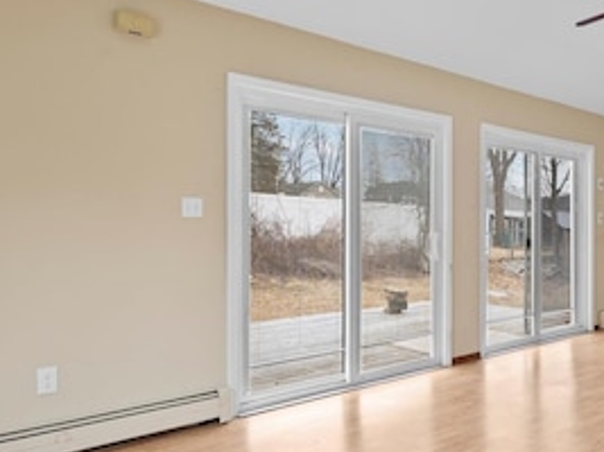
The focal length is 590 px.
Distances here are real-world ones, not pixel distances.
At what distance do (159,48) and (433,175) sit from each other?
7.90 feet

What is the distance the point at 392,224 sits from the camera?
480 cm

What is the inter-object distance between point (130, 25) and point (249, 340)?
2069 mm

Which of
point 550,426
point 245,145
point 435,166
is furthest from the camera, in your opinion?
point 435,166

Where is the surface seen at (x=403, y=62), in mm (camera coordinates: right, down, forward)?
(875, -1349, 4782)

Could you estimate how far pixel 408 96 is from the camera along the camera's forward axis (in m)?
4.81

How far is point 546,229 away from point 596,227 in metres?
0.83

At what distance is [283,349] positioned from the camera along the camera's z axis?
14.4ft

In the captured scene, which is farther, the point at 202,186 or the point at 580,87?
the point at 580,87

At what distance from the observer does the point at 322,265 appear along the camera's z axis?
4.47 metres

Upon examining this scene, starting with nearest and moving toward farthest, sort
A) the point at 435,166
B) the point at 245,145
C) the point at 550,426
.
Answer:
1. the point at 550,426
2. the point at 245,145
3. the point at 435,166

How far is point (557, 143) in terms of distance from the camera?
19.6ft

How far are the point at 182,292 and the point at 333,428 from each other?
1.25 m

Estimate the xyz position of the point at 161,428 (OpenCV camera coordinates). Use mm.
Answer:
(-771, 1208, 3791)

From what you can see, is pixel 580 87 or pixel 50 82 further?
pixel 580 87

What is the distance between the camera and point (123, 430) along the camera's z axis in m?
3.69

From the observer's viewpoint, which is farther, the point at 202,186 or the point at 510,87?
the point at 510,87

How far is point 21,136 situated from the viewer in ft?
11.2

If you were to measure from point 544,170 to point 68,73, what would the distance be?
456cm

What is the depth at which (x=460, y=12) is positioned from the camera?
439 cm

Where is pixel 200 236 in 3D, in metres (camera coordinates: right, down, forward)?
(-0.57, 0.06, 3.93)

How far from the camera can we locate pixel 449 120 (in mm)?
5049

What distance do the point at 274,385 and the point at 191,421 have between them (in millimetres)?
661
